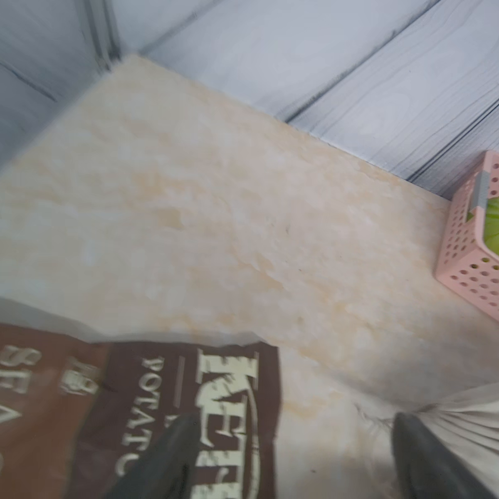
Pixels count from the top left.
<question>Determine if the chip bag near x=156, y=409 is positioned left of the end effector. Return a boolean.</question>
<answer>true</answer>
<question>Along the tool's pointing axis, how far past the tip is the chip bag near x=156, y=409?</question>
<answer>Still 0.065 meters.</answer>
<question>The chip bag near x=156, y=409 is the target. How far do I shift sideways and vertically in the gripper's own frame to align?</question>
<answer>Go 0.089 meters left and 0.080 meters down.</answer>
